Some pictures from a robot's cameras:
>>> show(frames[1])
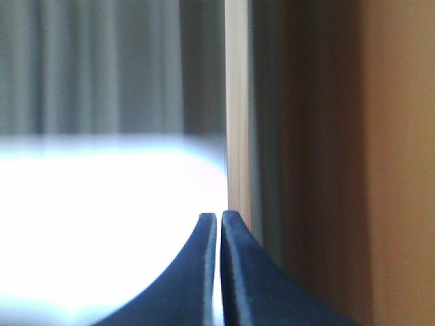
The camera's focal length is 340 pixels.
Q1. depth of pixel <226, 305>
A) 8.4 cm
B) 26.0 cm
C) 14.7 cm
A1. A)

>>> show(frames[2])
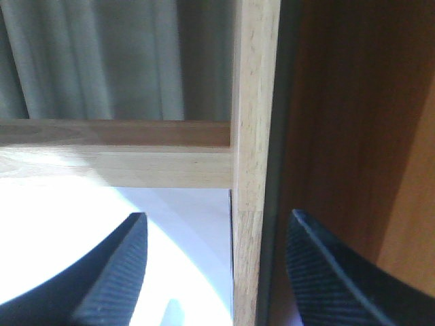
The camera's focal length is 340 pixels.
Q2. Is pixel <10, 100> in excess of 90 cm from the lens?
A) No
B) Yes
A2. A)

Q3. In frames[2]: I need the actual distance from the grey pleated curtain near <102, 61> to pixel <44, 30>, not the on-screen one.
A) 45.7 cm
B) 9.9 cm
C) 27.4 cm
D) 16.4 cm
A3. B)

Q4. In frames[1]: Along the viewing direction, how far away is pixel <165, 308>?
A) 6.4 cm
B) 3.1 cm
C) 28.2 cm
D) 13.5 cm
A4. A)

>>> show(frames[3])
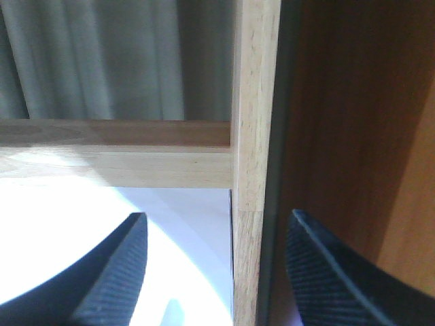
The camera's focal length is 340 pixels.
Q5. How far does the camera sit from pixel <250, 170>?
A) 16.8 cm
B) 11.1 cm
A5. A)

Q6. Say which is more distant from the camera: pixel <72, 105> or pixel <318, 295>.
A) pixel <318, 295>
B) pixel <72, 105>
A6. B)

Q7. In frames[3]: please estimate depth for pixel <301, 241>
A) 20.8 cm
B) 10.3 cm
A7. B)

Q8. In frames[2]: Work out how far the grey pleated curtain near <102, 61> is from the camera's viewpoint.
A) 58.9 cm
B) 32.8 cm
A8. A)

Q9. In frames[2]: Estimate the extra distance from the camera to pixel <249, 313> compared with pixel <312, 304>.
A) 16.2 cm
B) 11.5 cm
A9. B)

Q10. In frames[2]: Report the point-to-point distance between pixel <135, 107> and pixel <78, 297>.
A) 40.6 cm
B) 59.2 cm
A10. B)

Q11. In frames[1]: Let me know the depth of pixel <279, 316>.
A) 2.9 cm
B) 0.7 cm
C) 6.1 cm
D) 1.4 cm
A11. C)

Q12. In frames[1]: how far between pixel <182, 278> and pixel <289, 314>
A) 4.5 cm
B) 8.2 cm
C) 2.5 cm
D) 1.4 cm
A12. C)

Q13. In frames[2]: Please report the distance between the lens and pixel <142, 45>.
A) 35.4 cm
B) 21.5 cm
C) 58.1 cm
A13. C)

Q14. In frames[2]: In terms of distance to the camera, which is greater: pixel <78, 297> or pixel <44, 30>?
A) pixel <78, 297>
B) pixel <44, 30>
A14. B)

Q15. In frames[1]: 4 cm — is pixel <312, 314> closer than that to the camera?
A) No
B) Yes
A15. A)

